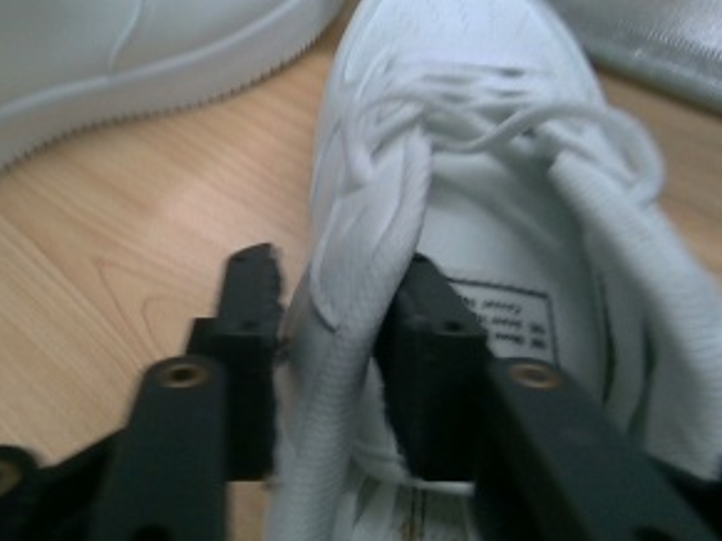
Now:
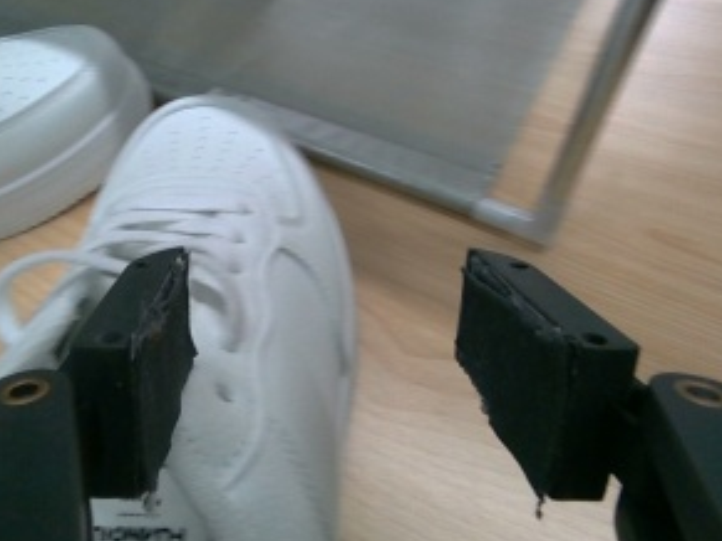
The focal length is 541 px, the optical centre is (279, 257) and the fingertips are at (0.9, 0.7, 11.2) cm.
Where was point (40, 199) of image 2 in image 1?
[238, 65]
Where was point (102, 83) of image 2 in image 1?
out of view
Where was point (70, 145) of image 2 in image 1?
[279, 4]
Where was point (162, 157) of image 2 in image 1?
[423, 12]
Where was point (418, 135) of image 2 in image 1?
[662, 20]
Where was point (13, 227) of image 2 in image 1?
[205, 94]
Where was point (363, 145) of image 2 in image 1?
[594, 27]
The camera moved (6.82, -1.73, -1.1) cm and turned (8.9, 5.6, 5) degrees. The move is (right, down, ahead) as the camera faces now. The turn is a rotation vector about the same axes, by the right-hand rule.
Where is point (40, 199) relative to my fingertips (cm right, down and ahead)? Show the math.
In image 1: (238, 65)
Lens distortion: small
Corrected for the turn = (238, 65) rotated by (-8.9, -5.6, -5) degrees = (174, 160)
Shift in x = 174 - 40 = 134 px
Pixels from centre = 174 - 279 = -105 px
Depth = (focal length * move right - pixels from centre * move ahead) / shift = (541 * 6.82 - (-105) * (-1.1)) / 134 = (3689.62 - 115.5) / 134 = 3574.12 / 134 = 26.7 cm
Right of the camera = (x - centre x) * depth / focal length = (40 - 279) * 26.7 / 541 = -11.8 cm
Down from the camera = (y - centre y) * depth / focal length = (199 - 257) * 26.7 / 541 = -2.9 cm
Offset = (right, down, depth) - fingertips = (-11.8, -2.9, 26.7) - (0.9, 0.7, 11.2) = (-12.7, -3.6, 15.5) cm
Would the fingertips close on that exact spot? no
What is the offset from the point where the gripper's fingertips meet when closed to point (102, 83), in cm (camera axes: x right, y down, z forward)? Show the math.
In image 1: out of view, so can't triangulate
Estimated depth ~ 25.9 cm
Right of the camera = (x - centre x) * depth / focal length = (102 - 279) * 25.9 / 541 = -8.5 cm
Down from the camera = (y - centre y) * depth / focal length = (83 - 257) * 25.9 / 541 = -8.3 cm
Offset = (right, down, depth) - fingertips = (-8.5, -8.3, 25.9) - (0.9, 0.7, 11.2) = (-9.4, -9.0, 14.7) cm
Would the fingertips close on that exact spot? no
